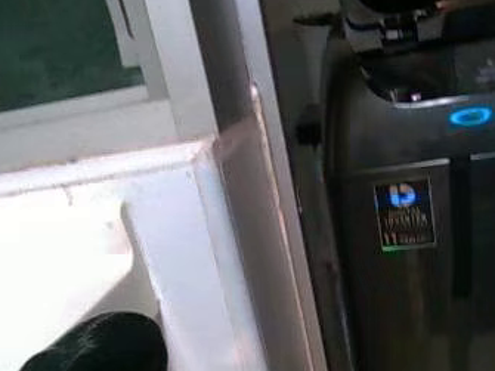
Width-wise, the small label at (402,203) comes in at 43 millimetres.
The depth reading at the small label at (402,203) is 463 millimetres.
